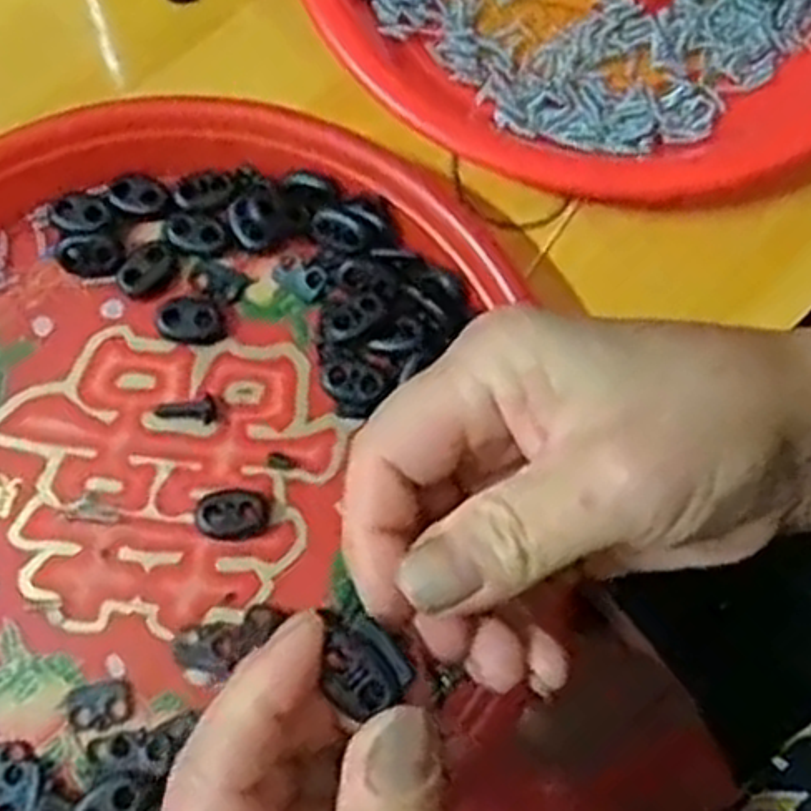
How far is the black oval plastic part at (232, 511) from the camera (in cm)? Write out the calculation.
Edges: (193, 514), (272, 514)
True size ≈ 2.4 cm
Size in the image = 272 - 193 = 79 px
Focal length ≈ 1150 px
Depth = focal length × true size / size in the image = 1150 × 2.4 / 79 = 34.9 cm
